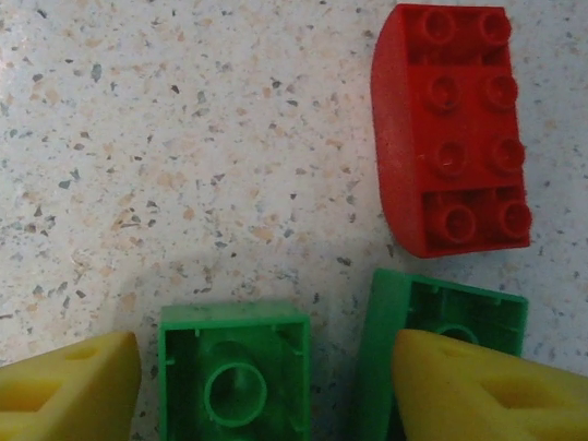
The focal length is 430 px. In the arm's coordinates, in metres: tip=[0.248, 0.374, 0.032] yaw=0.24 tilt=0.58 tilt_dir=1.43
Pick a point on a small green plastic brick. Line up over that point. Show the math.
Small green plastic brick: at (232, 381)
Spot straight below the gripper: (261, 348)
Gap right in the image ≈ -0.007 m
Gap up in the image ≈ -0.007 m
Image right, in the arm's axes = (cos(yaw), sin(yaw)) = (cos(0.24), sin(0.24)) = (0.971, 0.238)
Image up, in the arm's axes = (-sin(yaw), cos(yaw)) = (-0.238, 0.971)
Move = gap right × image right + gap up × image up = -0.007 × (0.971, 0.238) + (-0.007) × (-0.238, 0.971) = (-0.005, -0.008) m
New position = tip + move = (0.248, 0.374) + (-0.005, -0.008) = (0.243, 0.366) m
Distance to move = √((-0.005)² + (-0.008)²) = 0.009 m
Lined up before moving (within 0.02 m)? 0.009 < 0.02, so yes
